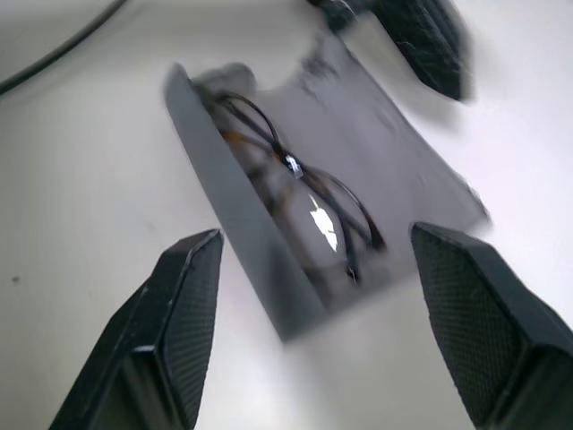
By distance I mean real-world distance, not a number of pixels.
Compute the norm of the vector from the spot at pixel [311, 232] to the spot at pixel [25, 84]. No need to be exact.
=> 19cm
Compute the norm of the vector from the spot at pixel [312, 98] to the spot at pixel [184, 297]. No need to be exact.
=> 19cm
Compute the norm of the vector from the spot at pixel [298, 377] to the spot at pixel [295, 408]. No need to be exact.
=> 1cm
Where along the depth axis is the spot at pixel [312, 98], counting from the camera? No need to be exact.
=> 23cm
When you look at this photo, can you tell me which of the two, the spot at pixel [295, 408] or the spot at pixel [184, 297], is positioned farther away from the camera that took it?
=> the spot at pixel [295, 408]
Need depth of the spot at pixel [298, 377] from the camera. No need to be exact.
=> 15cm
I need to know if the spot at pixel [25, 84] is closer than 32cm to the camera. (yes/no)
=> yes
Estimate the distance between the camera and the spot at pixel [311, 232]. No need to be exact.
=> 19cm
